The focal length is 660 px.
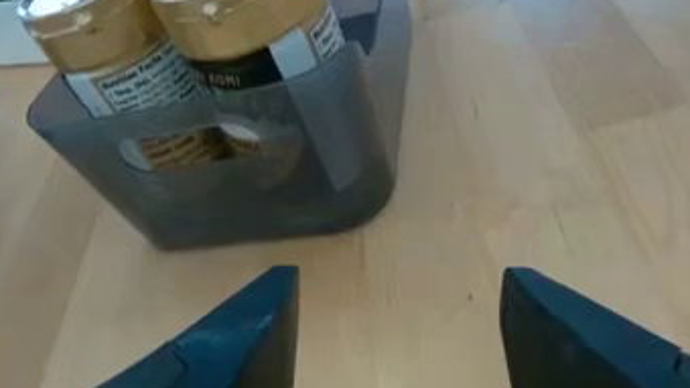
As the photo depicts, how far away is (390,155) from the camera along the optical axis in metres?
0.279

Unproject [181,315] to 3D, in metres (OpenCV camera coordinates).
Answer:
(-0.066, 0.049, 0.267)

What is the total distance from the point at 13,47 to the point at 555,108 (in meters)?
0.416

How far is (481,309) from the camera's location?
0.736 ft

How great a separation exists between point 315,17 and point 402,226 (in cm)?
9.0

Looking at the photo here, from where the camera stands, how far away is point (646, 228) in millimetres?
227

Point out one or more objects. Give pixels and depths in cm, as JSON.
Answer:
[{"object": "bin", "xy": [317, 173], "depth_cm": 25.2}]

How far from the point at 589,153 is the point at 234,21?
0.482 feet

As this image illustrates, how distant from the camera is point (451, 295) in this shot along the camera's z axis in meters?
0.232

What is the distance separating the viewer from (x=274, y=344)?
0.079m

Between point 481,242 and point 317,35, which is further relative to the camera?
point 481,242

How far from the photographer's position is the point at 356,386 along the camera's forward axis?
0.218 m

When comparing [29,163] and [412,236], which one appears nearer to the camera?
[412,236]

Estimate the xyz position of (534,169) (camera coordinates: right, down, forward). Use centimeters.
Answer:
(7.6, -1.0, 26.3)

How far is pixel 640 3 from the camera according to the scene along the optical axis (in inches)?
12.63

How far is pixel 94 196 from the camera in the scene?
0.351m

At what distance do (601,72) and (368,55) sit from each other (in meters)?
0.111

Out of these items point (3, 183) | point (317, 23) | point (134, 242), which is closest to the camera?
point (317, 23)
